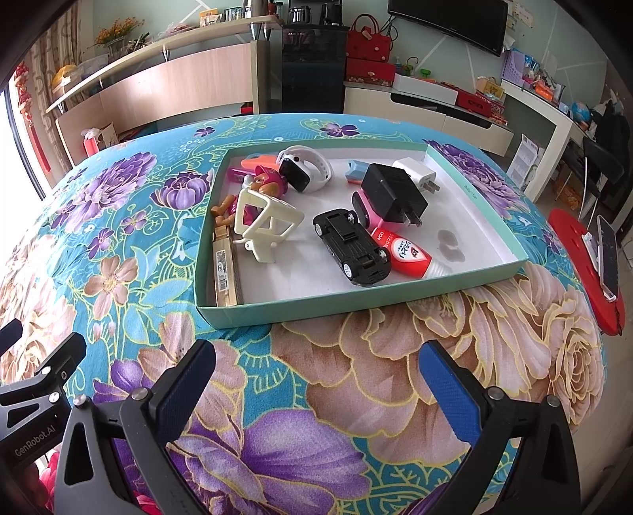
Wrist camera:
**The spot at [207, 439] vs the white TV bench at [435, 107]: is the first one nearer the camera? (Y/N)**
Y

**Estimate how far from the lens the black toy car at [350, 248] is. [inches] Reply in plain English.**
Looking through the camera, the black toy car at [350, 248] is about 6.9 in away.

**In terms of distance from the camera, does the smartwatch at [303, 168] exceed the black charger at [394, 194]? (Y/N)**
Y

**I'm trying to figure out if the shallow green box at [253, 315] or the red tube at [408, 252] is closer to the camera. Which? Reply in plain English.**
In this photo, of the shallow green box at [253, 315] and the red tube at [408, 252], the one closer to the camera is the shallow green box.

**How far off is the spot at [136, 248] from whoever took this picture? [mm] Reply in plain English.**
The spot at [136, 248] has a depth from the camera of 202 mm.

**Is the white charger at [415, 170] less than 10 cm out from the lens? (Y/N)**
N

